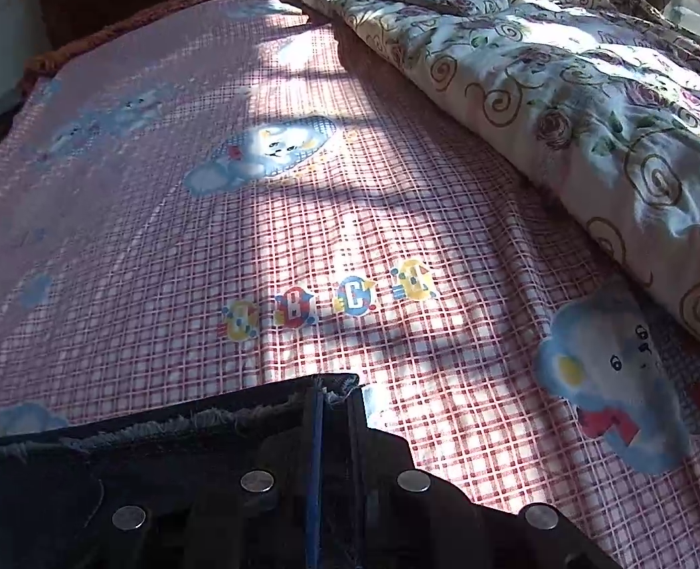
distance between the surface at x=0, y=286 and the floral quilt @ x=634, y=121 - 73.5 cm
nearer the camera, the floral quilt @ x=634, y=121 or the surface at x=47, y=211 - The floral quilt @ x=634, y=121
the surface at x=275, y=510 vs the surface at x=280, y=278 farther - The surface at x=280, y=278
direct distance the surface at x=280, y=278–the surface at x=275, y=510 - 28.5 cm
the surface at x=307, y=475 distance from viewpoint - 8.0 cm
camera depth of the surface at x=0, y=286 - 39.0 cm
larger camera distance the surface at x=15, y=307 or the surface at x=340, y=119 - The surface at x=340, y=119
